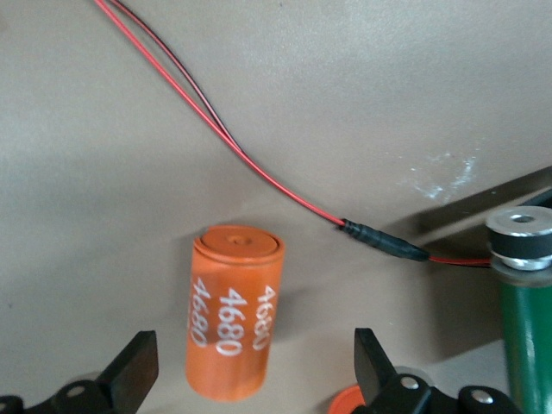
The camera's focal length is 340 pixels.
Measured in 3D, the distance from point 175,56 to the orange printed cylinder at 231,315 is 13 centimeters.
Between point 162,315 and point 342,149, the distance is 14 centimeters.
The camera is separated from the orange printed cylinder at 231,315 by 15 centimeters.
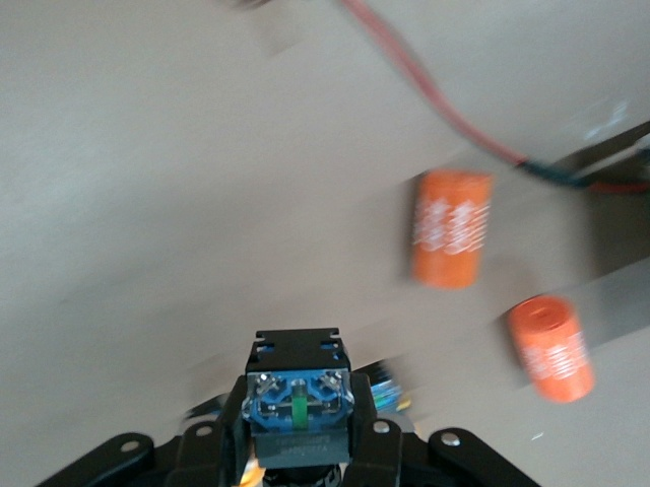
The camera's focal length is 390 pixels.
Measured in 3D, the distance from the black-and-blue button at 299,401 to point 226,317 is 20 centimeters.
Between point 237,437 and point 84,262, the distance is 23 centimeters.
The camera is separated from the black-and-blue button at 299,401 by 13 centimeters.
